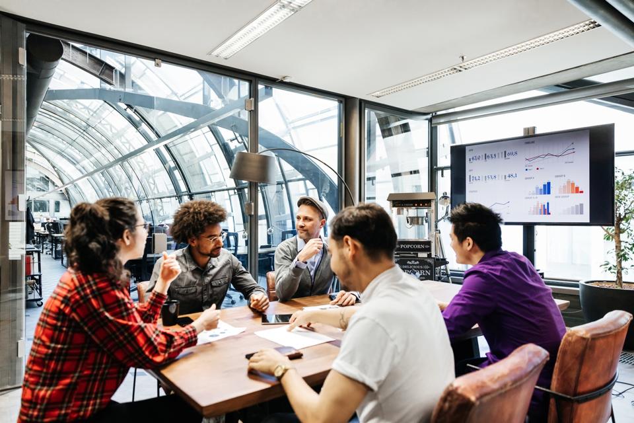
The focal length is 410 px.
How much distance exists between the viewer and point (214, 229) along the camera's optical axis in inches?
94.0

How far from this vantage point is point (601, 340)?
151 centimetres

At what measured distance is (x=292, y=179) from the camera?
5.10 m

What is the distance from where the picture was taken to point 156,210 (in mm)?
3930

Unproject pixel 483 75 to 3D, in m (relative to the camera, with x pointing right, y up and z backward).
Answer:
(1.81, 1.48, -4.45)

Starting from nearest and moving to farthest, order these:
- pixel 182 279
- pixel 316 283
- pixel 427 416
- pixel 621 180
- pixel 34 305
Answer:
1. pixel 427 416
2. pixel 182 279
3. pixel 316 283
4. pixel 34 305
5. pixel 621 180

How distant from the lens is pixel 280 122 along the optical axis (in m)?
4.83

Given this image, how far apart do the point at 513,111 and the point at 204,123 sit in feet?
12.7

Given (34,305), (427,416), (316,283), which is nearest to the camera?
(427,416)

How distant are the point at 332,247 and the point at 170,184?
3201mm

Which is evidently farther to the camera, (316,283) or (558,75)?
(558,75)

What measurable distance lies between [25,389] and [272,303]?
139 centimetres

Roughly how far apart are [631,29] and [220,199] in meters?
3.99

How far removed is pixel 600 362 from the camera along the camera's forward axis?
156cm

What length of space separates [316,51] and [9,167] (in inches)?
107

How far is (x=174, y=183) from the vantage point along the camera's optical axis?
4180 millimetres

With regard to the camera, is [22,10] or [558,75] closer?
[22,10]

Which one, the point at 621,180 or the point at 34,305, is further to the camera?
the point at 621,180

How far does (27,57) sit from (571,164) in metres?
5.25

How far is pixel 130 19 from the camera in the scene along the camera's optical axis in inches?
127

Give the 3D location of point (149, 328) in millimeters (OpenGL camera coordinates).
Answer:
(-560, -390, -1366)

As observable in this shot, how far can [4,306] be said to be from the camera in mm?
3154

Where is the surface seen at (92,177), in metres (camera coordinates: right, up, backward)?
(-2.04, 0.31, -3.72)
